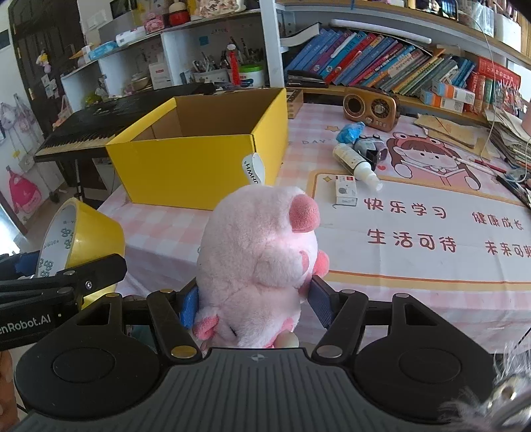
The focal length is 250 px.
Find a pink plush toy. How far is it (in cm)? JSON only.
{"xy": [259, 258], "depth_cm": 10.9}
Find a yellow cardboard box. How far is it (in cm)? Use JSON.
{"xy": [181, 156], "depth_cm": 29.5}
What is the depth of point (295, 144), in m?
0.475
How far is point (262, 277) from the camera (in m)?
0.107
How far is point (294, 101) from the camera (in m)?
0.563
